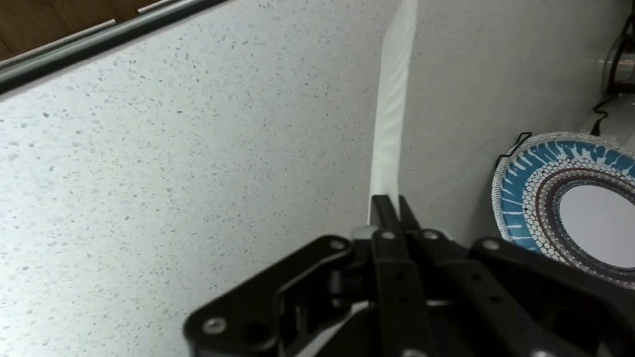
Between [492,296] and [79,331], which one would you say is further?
[79,331]

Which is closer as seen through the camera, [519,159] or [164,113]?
[164,113]

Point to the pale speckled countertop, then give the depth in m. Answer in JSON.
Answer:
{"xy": [198, 149], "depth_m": 0.326}

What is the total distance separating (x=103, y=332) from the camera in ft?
1.039

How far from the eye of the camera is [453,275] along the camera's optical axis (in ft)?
0.318

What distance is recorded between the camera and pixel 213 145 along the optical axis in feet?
1.094

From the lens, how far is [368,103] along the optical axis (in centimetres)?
45.0

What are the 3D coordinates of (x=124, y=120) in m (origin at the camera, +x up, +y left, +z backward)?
(0.046, 0.152, -0.282)

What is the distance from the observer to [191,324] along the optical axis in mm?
84

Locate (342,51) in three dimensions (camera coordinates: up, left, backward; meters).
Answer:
(0.142, -0.024, -0.401)

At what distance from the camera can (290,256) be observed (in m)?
0.114

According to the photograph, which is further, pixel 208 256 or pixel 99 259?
pixel 208 256

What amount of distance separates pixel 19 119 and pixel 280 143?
210 mm

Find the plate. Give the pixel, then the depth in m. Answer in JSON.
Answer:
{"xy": [531, 193], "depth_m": 0.698}

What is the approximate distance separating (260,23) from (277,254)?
246mm

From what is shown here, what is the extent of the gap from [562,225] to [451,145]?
0.275 meters

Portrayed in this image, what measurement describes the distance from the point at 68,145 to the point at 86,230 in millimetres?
68

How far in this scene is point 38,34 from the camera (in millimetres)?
889

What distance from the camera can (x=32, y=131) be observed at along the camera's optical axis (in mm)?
248
